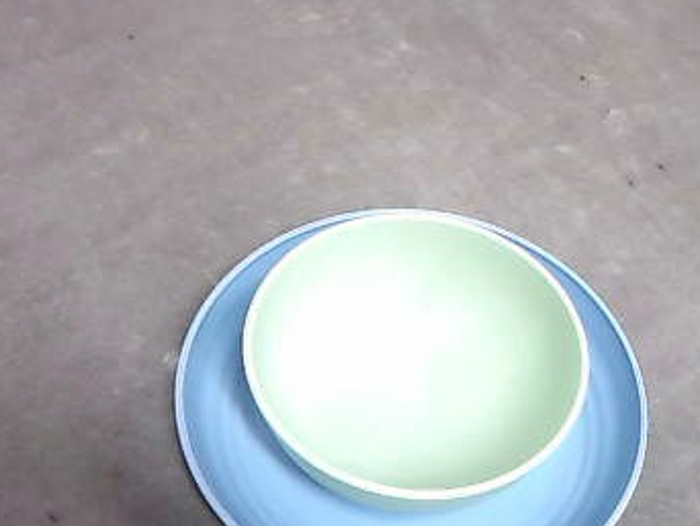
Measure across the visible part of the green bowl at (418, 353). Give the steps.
Real size: about 14.2 cm
Edges: (251, 391), (580, 325)
Apparent size = sqrt((580 - 251)^2 + (391 - 325)^2) = 336 px
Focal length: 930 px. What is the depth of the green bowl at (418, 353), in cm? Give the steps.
Distance = focal length * real size / apparent size = 930 * 14.2 / 336 = 39.3 cm
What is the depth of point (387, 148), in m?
0.514
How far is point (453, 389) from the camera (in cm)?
42.1
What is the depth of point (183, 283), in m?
0.446
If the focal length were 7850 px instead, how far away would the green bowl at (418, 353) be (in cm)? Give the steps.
Distance = focal length * real size / apparent size = 7850 * 14.2 / 336 = 331.8 cm
